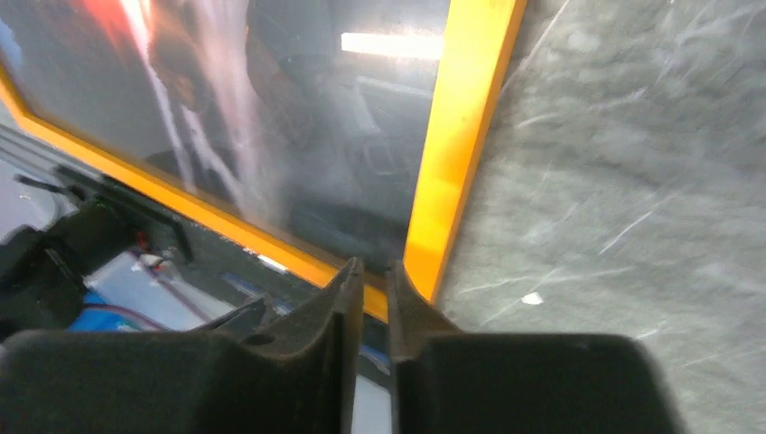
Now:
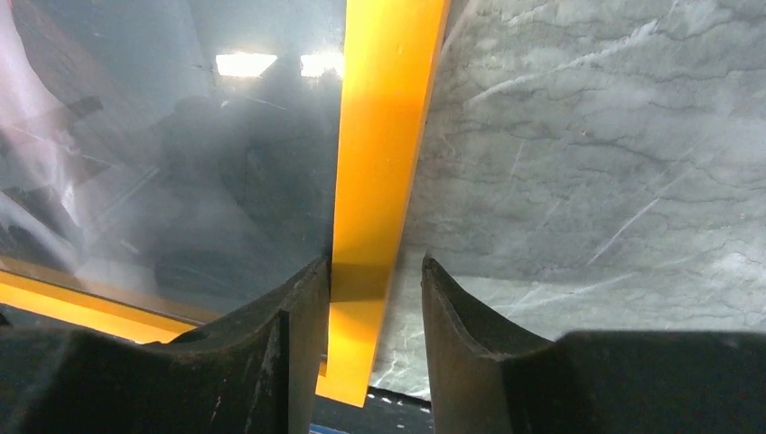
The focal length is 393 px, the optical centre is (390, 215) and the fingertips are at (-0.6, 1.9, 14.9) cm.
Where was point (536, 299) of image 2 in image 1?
[558, 276]
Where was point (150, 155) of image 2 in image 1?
[302, 132]
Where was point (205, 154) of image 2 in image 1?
[337, 137]
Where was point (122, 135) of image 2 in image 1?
[287, 116]
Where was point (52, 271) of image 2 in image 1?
[225, 202]
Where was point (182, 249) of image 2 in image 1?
[311, 199]
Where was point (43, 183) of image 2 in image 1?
[236, 145]
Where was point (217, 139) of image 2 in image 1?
[346, 129]
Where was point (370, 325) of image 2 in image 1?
[428, 282]
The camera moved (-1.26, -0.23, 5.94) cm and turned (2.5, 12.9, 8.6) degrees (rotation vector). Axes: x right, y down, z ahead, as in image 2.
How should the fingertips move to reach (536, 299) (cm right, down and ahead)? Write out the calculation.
Same point in image 1: (558, 276)
Lens distortion: small
With the camera's turn undone = (558, 276) rotated by (-2.5, -12.9, -8.6) degrees = (470, 271)
Shift in x = 470 − 536 = -66 px
Pixels from centre = 470 − 390 = 80 px
Depth = (focal length × move right − pixels from centre × move ahead) ÷ shift = (393 × (-1.26) − 80 × 5.94) ÷ (-66) = (-495.18 − 475.2) ÷ (-66) = -970.38 ÷ (-66) = 14.7 cm
Right of the camera = (x − centre x) × depth ÷ focal length = (536 − 390) × 14.7 ÷ 393 = 5.5 cm
Down from the camera = (y − centre y) × depth ÷ focal length = (299 − 215) × 14.7 ÷ 393 = 3.1 cm
Offset = (right, down, depth) − fingertips = (5.5, 3.1, 14.7) − (-0.6, 1.9, 14.9) = (6.1, 1.2, -0.2) cm
Between the fingers? no
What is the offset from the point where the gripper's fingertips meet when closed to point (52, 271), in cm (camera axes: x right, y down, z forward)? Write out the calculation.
Same point in image 1: (225, 202)
Lens distortion: small
With the camera's turn undone = (225, 202) rotated by (-2.5, -12.9, -8.6) degrees = (109, 254)
Shift in x = 109 − 52 = 57 px
Pixels from centre = 109 − 390 = -281 px
Depth = (focal length × move right − pixels from centre × move ahead) ÷ shift = (393 × (-1.26) − (-281) × 5.94) ÷ 57 = (-495.18 − (-1669.14)) ÷ 57 = 1173.96 ÷ 57 = 20.6 cm
Right of the camera ≈ -17.9 cm
Down from the camera ≈ 3.0 cm
Offset = (right, down, depth) − fingertips = (-17.9, 3.0, 20.6) − (-0.6, 1.9, 14.9) = (-17.3, 1.1, 5.7) cm
Between the fingers? no
